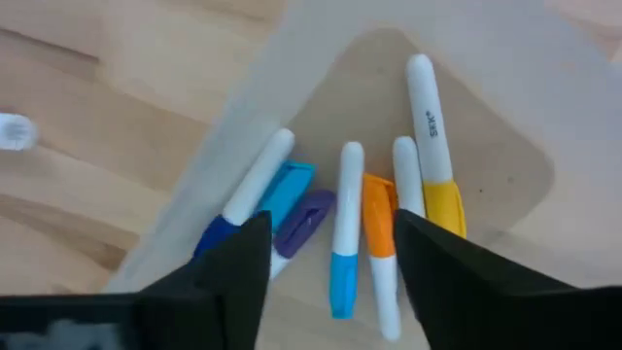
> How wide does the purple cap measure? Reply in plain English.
About 0.5 in, judging by the image.
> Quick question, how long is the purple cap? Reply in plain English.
It comes to about 1.4 in.
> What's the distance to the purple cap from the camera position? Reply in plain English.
About 5.6 in from the camera.
